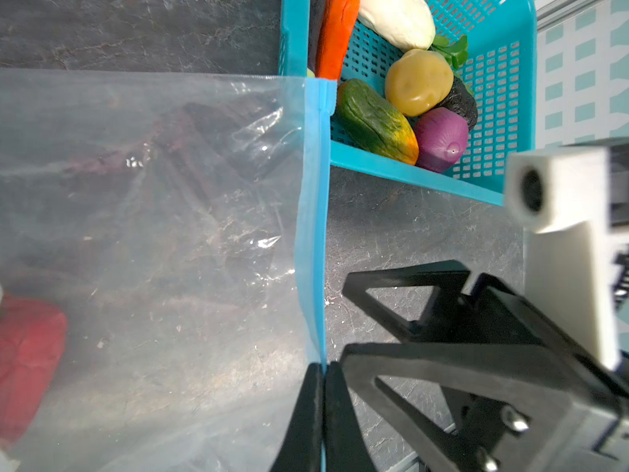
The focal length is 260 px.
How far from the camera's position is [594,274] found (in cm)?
9.9

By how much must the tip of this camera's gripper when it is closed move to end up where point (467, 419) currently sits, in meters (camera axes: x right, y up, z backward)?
(0.065, -0.026, -0.020)

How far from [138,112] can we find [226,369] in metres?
0.20

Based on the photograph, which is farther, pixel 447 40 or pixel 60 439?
pixel 447 40

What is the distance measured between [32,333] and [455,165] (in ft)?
1.54

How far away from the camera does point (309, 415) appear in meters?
0.07

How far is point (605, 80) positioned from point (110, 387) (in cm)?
86.0

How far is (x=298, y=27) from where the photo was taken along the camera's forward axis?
5.73 inches

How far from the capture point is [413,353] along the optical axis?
105 mm

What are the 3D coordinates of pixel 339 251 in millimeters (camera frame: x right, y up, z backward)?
(29, -15, -296)

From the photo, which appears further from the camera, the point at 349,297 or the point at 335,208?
the point at 335,208

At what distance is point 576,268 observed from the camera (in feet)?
0.34

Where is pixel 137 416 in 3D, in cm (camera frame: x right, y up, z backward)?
(-12.9, -12.3, -20.1)

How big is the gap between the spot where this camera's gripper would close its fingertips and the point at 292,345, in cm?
18.1

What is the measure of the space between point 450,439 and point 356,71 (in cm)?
32.2

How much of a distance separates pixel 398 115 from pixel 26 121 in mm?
290

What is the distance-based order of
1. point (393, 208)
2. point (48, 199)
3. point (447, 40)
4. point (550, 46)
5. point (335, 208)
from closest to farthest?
1. point (48, 199)
2. point (335, 208)
3. point (393, 208)
4. point (447, 40)
5. point (550, 46)

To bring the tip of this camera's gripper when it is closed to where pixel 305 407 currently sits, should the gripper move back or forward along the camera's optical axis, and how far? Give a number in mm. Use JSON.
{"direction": "back", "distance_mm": 22}

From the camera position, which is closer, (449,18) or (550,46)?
(449,18)

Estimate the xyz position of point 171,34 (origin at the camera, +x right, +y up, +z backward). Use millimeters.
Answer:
(-111, 147, -204)

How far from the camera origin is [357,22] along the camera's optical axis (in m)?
0.30

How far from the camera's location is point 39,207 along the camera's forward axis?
0.17 meters

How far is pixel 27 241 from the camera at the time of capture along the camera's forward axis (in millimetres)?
168

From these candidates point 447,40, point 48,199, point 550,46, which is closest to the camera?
point 48,199

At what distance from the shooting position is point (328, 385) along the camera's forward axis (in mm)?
82

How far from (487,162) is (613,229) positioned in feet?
0.99

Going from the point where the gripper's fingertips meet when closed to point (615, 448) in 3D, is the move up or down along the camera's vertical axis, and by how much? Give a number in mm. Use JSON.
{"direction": "down", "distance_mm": 18}
